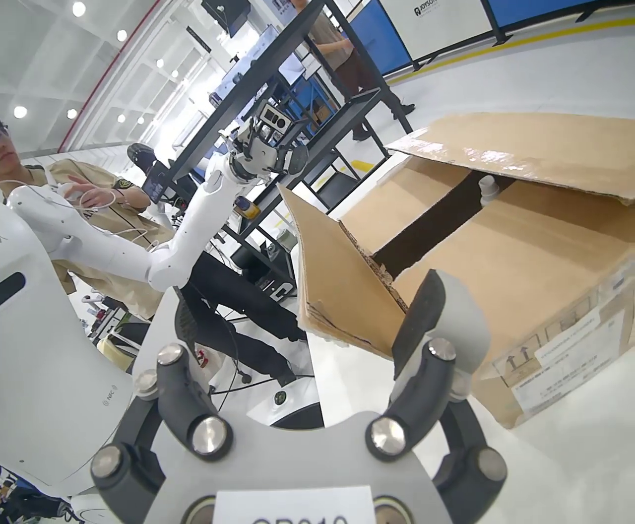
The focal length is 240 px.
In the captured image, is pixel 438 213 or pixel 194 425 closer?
pixel 194 425

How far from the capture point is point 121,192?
2.849 ft

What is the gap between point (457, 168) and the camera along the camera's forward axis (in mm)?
279

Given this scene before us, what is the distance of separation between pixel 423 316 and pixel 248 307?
1088 mm

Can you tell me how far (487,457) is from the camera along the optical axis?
61 mm

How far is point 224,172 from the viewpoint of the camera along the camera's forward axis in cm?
53.1

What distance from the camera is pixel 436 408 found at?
0.060 metres

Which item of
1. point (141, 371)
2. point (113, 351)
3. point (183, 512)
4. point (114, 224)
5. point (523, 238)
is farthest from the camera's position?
point (113, 351)

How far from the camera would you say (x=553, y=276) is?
0.479 feet

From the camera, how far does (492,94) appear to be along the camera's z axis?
5.354ft

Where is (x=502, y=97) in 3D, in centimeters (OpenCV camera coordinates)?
(131.5, -113.5, 152.8)

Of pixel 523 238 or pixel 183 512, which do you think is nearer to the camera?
pixel 183 512

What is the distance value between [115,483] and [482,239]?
0.251 metres

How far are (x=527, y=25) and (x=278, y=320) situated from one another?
313.2 centimetres

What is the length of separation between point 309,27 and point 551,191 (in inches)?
40.66

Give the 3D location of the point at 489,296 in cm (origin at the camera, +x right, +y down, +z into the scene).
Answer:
(12.6, 2.5, 16.7)

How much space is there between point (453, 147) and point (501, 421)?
0.891 feet

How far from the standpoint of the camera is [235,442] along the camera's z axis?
0.056 meters

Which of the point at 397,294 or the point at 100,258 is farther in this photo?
the point at 100,258

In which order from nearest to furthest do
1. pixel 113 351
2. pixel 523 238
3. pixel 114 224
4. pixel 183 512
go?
pixel 183 512
pixel 523 238
pixel 114 224
pixel 113 351

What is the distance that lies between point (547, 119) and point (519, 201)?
3.86 inches

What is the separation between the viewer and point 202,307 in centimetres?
93.0

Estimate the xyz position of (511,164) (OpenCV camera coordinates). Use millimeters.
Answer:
(158, -77, 181)
